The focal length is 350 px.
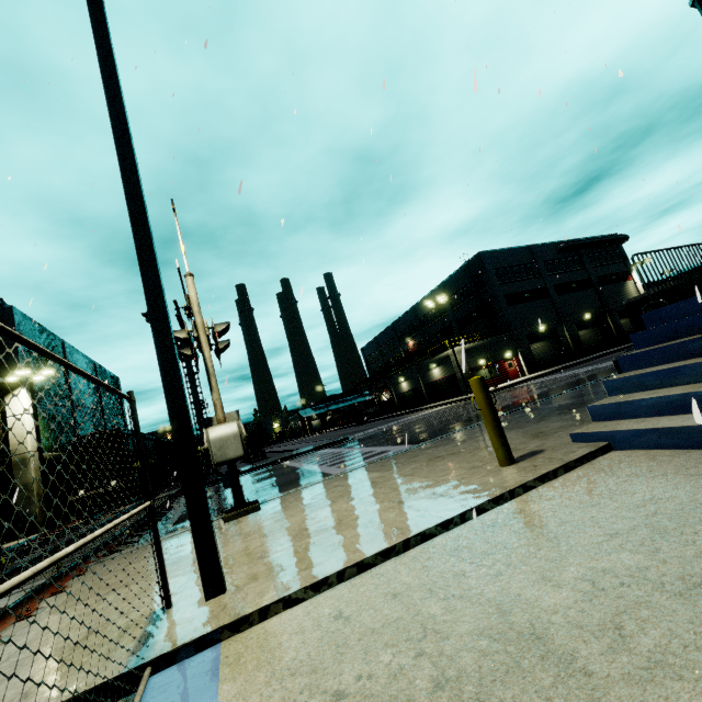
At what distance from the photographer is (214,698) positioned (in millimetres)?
1978

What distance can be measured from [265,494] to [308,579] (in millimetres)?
8388

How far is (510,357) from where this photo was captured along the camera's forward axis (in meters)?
37.8

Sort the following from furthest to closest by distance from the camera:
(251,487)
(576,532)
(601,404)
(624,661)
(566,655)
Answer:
(251,487), (601,404), (576,532), (566,655), (624,661)

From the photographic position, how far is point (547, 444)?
5.02 meters

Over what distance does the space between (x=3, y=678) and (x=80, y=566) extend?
4044 mm

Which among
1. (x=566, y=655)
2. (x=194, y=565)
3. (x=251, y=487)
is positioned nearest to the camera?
(x=566, y=655)

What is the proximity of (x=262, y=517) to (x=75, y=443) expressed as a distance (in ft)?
77.8

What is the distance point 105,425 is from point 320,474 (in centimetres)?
3622

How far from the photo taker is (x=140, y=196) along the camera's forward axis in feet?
12.8

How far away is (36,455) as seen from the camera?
22.7 m

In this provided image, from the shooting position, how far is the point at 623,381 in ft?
16.0

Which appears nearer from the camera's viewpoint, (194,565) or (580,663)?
(580,663)

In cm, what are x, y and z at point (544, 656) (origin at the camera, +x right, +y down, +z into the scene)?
(88, 138, 159)

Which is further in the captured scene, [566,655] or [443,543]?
[443,543]

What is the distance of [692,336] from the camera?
4.89 m

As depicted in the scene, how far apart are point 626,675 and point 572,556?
976 mm

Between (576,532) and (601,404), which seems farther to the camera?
(601,404)

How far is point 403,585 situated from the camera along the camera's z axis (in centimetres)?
258

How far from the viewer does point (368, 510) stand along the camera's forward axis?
4.45m

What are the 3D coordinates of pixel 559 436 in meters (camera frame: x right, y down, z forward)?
(3.17, 1.29, 5.33)

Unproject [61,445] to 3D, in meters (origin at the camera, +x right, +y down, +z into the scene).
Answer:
(-22.16, 7.27, 26.91)

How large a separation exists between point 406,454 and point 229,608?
576 cm
